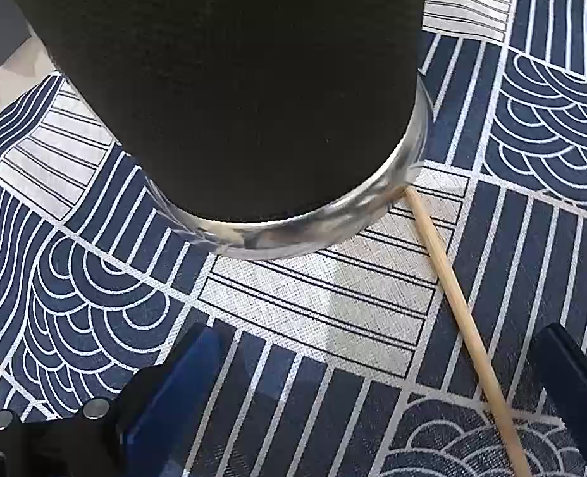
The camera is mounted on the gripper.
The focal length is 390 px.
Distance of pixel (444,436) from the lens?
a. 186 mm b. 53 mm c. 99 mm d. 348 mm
c
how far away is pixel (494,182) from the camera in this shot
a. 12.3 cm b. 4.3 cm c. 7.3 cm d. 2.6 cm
a
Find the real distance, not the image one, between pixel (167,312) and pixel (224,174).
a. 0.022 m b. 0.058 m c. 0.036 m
b
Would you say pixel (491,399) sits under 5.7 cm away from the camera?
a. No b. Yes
a
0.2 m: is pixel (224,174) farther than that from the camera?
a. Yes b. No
b
